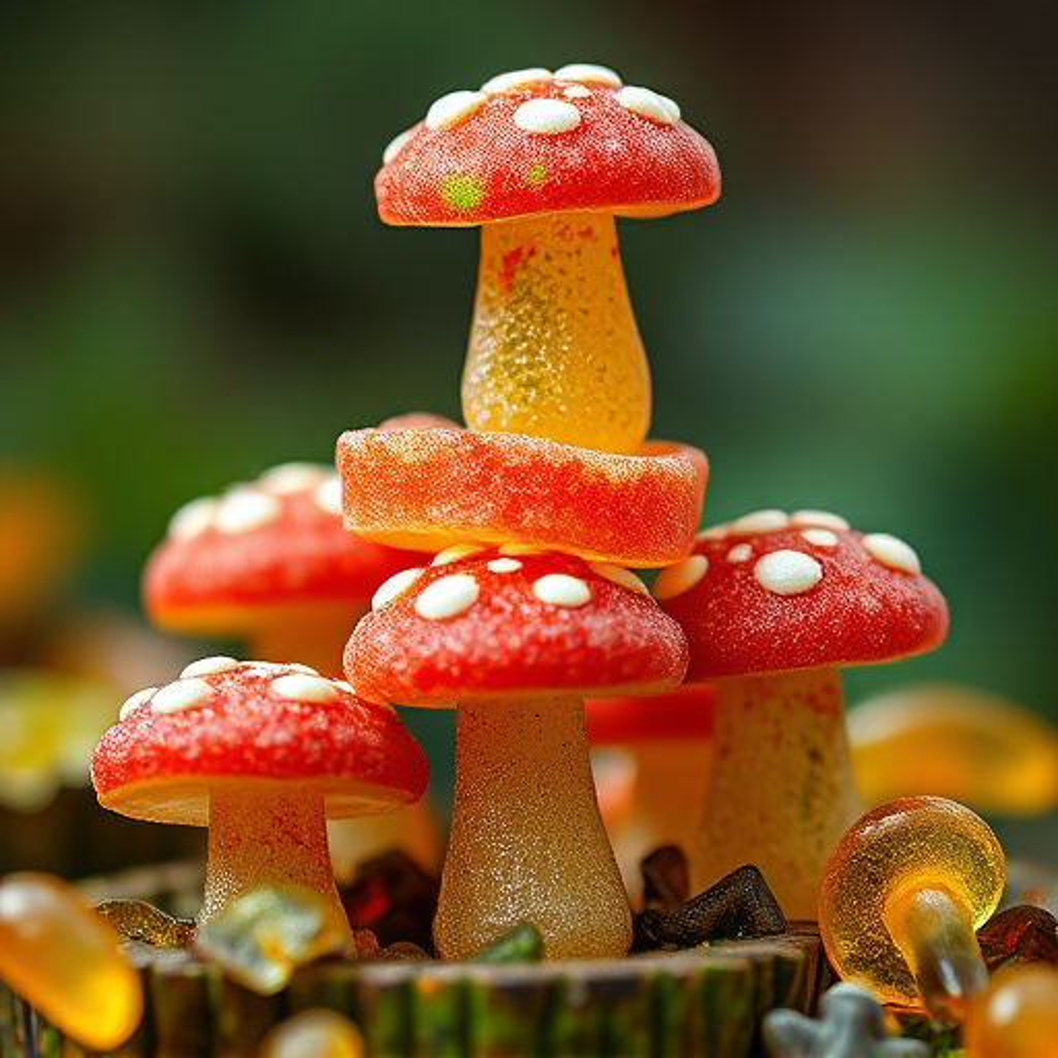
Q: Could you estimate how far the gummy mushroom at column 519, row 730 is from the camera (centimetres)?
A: 20.6 centimetres
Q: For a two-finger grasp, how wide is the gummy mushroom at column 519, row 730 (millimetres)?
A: 27 millimetres
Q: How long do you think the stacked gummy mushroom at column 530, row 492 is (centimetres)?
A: 7.3 centimetres
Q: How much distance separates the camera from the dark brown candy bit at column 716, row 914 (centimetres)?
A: 20.7 centimetres
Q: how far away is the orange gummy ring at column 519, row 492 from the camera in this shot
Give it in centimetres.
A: 19.7 centimetres
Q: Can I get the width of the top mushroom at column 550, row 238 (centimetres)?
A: 2.9 centimetres
